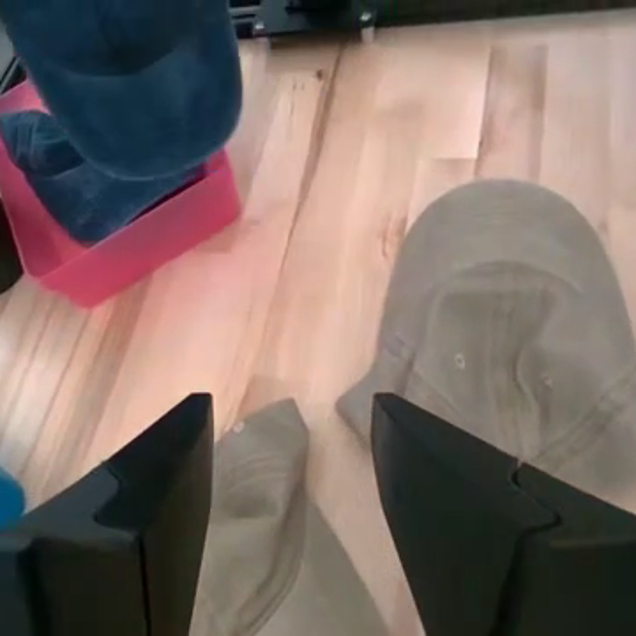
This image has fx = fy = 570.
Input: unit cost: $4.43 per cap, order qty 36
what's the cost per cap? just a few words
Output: $4.43 per cap
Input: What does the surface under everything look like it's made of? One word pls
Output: Wood
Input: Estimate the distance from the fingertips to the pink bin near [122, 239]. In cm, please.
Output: The fingertips are 36.7 cm from the pink bin near [122, 239].
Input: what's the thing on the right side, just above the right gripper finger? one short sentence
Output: It's a tan baseball cap.
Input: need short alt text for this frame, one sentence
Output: A robot gripper over a wooden surface with tan caps in front of it and blue caps at a pink bin.
